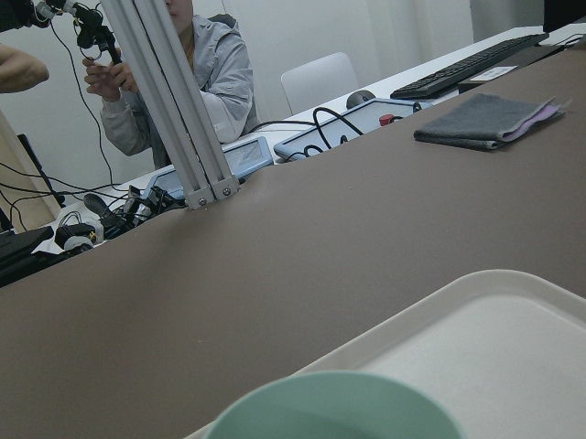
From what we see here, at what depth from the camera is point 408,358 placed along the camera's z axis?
244 mm

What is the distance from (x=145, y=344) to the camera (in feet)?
1.10

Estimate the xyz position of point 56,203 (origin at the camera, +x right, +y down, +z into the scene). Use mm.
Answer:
(-630, -49, 1129)

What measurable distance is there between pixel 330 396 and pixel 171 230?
356 millimetres

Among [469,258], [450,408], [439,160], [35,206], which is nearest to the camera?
[450,408]

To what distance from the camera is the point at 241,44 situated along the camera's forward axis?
4.293 ft

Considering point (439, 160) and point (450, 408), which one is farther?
point (439, 160)

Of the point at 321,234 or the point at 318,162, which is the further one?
the point at 318,162

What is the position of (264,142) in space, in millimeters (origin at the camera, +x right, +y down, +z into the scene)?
(-69, -189, 1006)

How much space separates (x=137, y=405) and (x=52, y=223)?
94.5 centimetres

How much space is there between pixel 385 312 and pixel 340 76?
70.27 inches

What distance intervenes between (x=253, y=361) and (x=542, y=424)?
16.6cm

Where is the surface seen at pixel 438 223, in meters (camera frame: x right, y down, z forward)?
(0.122, 0.001, 0.360)

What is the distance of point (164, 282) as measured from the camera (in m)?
0.41

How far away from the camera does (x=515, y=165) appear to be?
40.7 cm

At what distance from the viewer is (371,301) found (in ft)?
0.98

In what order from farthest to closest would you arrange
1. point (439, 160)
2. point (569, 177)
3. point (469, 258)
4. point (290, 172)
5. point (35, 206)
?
point (35, 206), point (290, 172), point (439, 160), point (569, 177), point (469, 258)

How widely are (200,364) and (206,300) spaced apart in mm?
75

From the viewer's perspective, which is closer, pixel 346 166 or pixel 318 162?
pixel 346 166

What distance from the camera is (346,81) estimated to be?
75.96 inches

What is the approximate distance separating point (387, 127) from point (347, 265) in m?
0.33

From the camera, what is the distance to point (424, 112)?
62.2 cm

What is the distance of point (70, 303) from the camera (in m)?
0.43
